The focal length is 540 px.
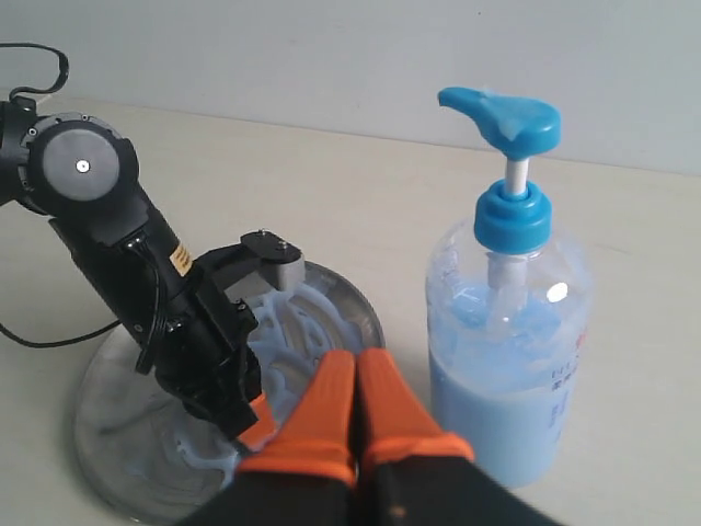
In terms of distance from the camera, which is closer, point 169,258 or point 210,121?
point 169,258

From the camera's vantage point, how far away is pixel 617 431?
0.384 meters

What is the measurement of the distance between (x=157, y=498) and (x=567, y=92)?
53.2cm

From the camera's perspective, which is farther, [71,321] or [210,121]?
[210,121]

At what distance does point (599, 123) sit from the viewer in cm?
58.2

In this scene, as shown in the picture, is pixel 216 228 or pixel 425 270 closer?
pixel 425 270

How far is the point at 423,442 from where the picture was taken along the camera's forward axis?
80 mm

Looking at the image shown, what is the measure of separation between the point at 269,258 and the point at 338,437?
0.294 m

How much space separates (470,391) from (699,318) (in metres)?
0.264

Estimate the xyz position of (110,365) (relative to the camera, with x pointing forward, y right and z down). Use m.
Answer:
(0.468, -0.205, 0.106)

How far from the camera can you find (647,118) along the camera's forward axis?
0.559 meters

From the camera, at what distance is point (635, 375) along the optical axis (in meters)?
0.415

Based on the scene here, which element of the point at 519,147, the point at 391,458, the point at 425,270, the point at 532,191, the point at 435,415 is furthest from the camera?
the point at 425,270

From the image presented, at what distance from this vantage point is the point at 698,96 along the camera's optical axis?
1.719 feet

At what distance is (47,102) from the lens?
3.022ft

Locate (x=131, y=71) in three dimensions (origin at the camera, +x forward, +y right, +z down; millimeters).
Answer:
(824, -328, -257)

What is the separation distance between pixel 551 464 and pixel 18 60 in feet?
3.256

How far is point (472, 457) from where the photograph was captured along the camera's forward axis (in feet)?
1.130

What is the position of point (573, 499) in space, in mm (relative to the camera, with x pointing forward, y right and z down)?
(355, 146, 168)

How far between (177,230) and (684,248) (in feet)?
1.696

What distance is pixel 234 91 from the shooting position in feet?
2.507

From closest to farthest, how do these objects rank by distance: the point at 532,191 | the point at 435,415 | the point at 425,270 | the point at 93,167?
the point at 532,191, the point at 93,167, the point at 435,415, the point at 425,270

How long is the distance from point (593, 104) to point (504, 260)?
0.392 metres
